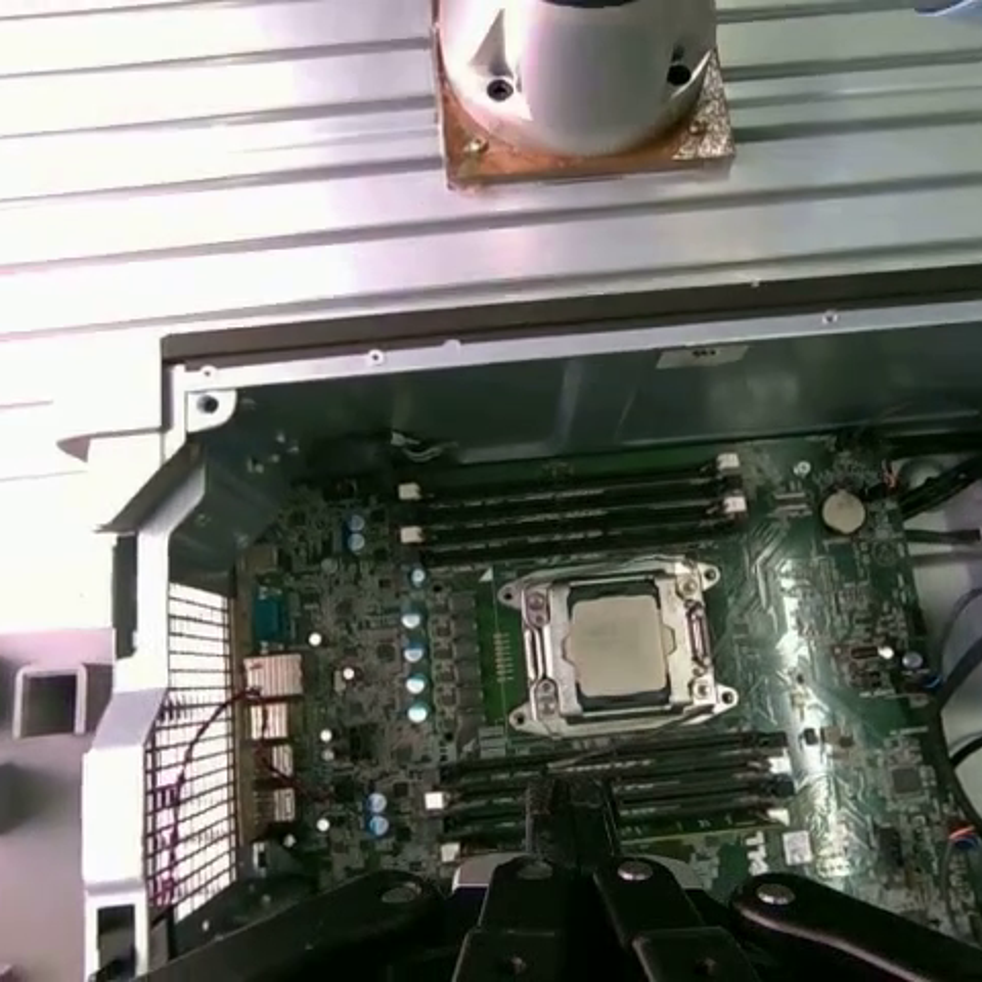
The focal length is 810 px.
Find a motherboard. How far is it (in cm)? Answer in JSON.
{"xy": [682, 625], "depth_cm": 37.0}
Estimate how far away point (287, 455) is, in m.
0.34
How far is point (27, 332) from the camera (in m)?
0.42
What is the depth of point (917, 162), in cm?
44.5
